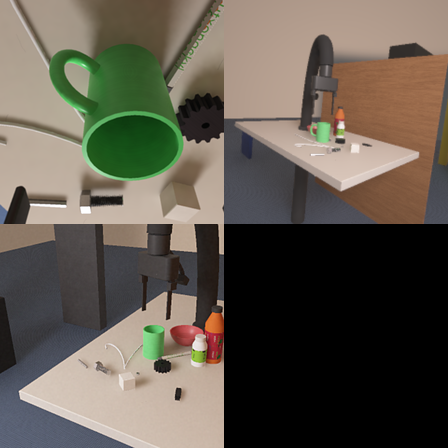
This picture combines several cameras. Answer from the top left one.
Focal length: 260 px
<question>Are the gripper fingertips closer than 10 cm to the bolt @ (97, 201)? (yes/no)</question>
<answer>No.</answer>
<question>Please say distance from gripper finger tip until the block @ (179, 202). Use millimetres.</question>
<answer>Approximately 214 mm.</answer>
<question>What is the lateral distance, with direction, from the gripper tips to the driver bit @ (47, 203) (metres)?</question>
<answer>Left 0.096 m.</answer>
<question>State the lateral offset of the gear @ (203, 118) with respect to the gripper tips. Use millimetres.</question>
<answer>Right 80 mm.</answer>
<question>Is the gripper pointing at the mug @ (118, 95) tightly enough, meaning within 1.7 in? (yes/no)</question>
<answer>Yes.</answer>
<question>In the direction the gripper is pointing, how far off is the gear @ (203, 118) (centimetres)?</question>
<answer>Approximately 11.4 cm.</answer>
